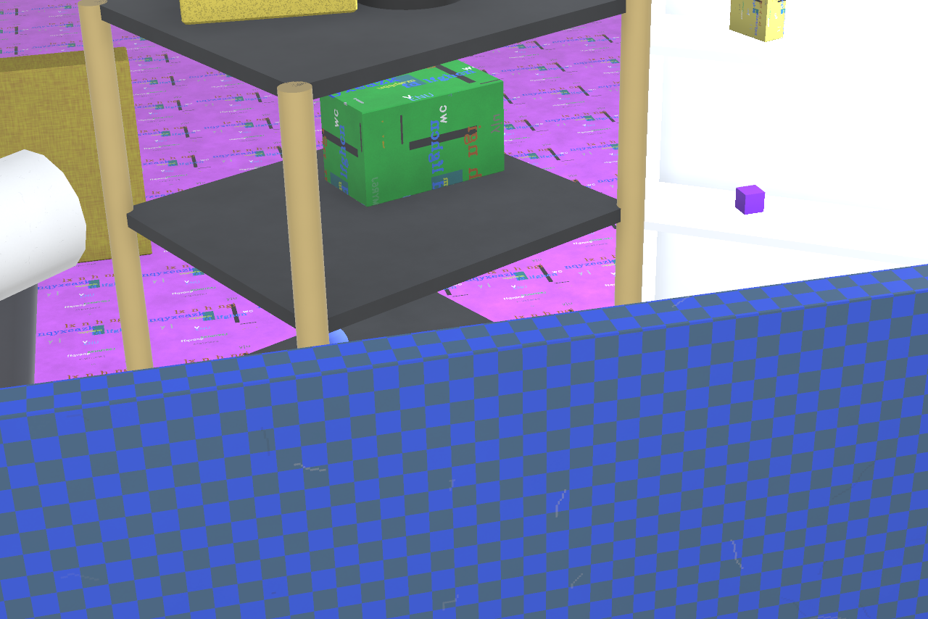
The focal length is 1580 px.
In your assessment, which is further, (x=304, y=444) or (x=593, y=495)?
(x=593, y=495)

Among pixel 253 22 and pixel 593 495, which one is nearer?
pixel 593 495

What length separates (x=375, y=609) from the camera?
0.578 metres

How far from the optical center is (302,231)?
0.939 m

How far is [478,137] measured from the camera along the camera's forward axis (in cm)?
117.2

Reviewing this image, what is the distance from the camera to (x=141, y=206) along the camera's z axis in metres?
1.152

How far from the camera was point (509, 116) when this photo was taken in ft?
13.474

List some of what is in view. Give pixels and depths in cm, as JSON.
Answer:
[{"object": "box", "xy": [413, 133], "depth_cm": 113.8}]

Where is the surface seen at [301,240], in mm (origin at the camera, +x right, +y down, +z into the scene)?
(-97, -41, 942)

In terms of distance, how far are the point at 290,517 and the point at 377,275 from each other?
497 millimetres

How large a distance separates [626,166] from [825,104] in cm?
164.8

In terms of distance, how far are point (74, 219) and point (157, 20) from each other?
1.024 feet

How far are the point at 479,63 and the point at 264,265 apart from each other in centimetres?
351.7

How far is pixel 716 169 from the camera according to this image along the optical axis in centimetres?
278.9

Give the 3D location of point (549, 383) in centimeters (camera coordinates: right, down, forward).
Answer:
(3.0, 2.6, 55.4)

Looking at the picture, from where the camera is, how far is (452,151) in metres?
1.164

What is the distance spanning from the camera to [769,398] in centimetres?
58.0

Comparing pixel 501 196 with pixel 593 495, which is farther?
pixel 501 196
